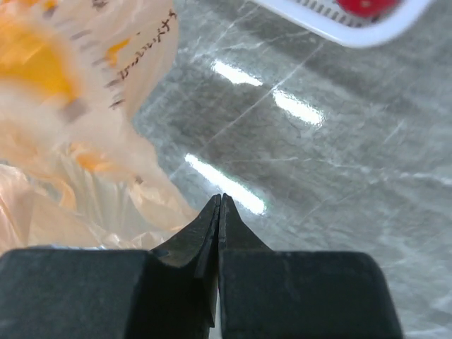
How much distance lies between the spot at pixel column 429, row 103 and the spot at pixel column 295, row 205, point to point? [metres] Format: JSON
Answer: {"answer_m": 0.165}
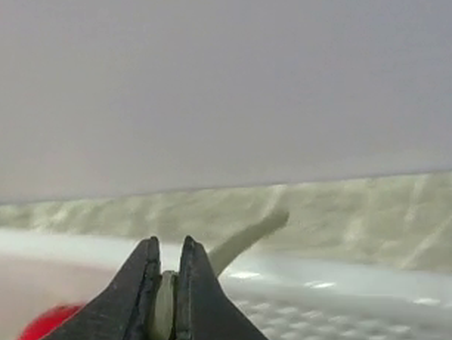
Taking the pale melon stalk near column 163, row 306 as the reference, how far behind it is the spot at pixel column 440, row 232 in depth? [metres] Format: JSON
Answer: {"answer_m": 0.179}
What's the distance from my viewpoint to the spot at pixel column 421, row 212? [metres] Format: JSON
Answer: {"answer_m": 0.295}
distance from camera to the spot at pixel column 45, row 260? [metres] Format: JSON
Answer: {"answer_m": 0.279}
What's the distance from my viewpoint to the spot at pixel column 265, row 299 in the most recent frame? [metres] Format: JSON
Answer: {"answer_m": 0.214}
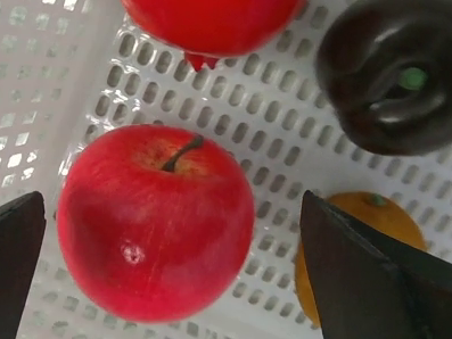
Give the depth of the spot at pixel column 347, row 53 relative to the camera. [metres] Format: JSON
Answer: {"answer_m": 0.162}
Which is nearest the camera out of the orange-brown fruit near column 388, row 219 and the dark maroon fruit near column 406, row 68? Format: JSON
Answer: {"answer": "dark maroon fruit"}
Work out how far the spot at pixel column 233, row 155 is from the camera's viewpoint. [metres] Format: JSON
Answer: {"answer_m": 0.222}
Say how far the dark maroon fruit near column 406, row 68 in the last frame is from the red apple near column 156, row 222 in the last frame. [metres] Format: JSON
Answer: {"answer_m": 0.099}
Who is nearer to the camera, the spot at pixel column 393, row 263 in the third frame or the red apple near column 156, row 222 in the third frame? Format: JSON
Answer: {"answer": "spot at pixel column 393, row 263 in the third frame"}
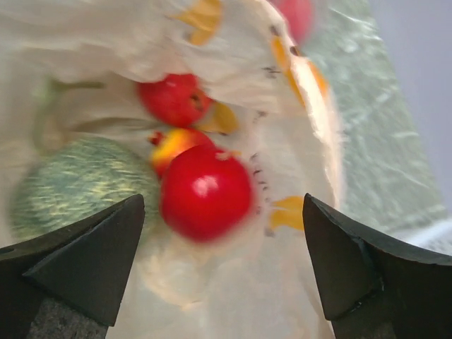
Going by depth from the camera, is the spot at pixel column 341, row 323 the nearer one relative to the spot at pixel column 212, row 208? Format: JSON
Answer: {"answer": true}
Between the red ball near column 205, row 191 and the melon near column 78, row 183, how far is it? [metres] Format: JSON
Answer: {"answer_m": 0.096}
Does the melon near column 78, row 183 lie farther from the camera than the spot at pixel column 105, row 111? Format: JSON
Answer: {"answer": false}
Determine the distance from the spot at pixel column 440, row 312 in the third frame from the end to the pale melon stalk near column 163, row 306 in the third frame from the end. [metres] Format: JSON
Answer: {"answer_m": 0.104}
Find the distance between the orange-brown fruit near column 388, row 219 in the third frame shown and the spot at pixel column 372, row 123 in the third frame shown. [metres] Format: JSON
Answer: {"answer_m": 0.049}
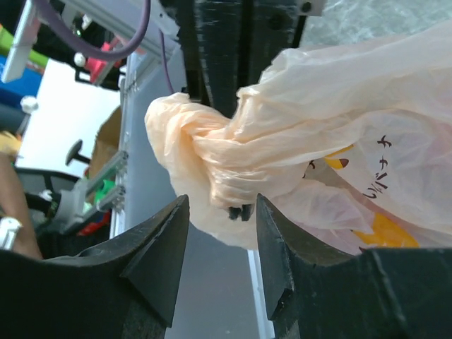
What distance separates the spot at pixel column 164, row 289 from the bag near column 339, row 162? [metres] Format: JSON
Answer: {"answer_m": 0.131}
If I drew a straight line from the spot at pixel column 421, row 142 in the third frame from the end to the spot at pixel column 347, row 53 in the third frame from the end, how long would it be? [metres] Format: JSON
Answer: {"answer_m": 0.043}
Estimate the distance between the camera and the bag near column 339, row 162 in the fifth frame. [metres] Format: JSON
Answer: {"answer_m": 0.178}
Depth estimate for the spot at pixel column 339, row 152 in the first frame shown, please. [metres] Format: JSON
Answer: {"answer_m": 0.297}
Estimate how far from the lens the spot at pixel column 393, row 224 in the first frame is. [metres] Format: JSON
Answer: {"answer_m": 0.273}
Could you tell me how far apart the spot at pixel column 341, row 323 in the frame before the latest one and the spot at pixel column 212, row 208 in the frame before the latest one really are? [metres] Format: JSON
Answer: {"answer_m": 0.155}
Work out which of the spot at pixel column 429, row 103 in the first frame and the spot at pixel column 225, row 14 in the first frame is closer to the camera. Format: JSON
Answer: {"answer": "spot at pixel column 429, row 103 in the first frame"}
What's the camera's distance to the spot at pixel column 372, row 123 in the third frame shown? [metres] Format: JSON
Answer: {"answer_m": 0.169}
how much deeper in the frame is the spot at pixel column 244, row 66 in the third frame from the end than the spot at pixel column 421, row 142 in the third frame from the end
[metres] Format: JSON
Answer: {"answer_m": 0.041}
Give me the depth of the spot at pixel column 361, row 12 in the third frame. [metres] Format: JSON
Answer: {"answer_m": 0.160}
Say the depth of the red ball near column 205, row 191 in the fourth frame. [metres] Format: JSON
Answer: {"answer_m": 0.237}
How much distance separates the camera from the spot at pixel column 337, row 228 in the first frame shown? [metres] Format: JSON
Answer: {"answer_m": 0.296}
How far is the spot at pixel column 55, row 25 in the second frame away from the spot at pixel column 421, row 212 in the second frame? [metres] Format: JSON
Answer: {"answer_m": 0.195}
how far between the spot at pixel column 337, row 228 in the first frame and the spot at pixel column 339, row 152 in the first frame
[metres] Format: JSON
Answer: {"answer_m": 0.082}
